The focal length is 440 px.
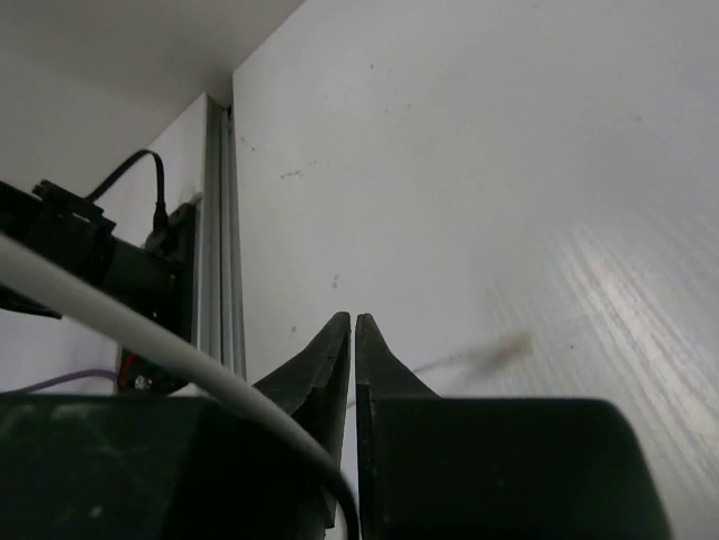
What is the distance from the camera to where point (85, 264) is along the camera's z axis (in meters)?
0.309

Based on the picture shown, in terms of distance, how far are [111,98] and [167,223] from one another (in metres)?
0.225

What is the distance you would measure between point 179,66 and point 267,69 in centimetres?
12.8

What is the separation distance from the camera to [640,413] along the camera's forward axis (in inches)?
5.92

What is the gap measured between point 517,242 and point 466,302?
3.7cm

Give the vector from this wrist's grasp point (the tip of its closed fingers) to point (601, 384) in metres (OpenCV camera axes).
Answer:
(0.092, 0.024, 0.012)

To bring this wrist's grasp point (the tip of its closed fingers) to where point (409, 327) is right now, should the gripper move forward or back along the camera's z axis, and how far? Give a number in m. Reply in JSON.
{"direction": "forward", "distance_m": 0.075}

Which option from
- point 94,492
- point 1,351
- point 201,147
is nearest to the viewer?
point 94,492

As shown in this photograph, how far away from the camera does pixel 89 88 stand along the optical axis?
51.8 centimetres

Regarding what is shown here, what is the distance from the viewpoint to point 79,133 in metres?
0.555

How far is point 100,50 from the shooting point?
491 millimetres

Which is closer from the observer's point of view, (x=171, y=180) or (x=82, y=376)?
(x=82, y=376)

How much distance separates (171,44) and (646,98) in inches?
19.68

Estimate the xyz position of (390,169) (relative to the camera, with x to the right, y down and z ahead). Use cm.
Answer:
(1.4, -6.3, 28.5)

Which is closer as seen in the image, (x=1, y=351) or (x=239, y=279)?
(x=239, y=279)

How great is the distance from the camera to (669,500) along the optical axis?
5.37 inches

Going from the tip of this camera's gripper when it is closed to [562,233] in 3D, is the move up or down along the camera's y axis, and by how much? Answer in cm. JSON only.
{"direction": "up", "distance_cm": 3.4}

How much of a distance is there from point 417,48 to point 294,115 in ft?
0.420

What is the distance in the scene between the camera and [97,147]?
0.575 m

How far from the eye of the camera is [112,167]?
60.0 centimetres

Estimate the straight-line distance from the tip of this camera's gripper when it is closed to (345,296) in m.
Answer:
0.112

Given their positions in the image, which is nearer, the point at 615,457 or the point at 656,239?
the point at 615,457

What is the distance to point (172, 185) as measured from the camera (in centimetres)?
48.5

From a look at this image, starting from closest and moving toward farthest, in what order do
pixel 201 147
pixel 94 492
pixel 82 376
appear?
pixel 94 492 → pixel 82 376 → pixel 201 147

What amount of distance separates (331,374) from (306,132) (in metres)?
0.313

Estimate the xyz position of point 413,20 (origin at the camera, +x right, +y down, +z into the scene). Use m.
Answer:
(0.035, -0.192, 0.342)

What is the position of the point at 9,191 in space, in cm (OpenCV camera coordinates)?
(-23.0, -4.8, 27.8)
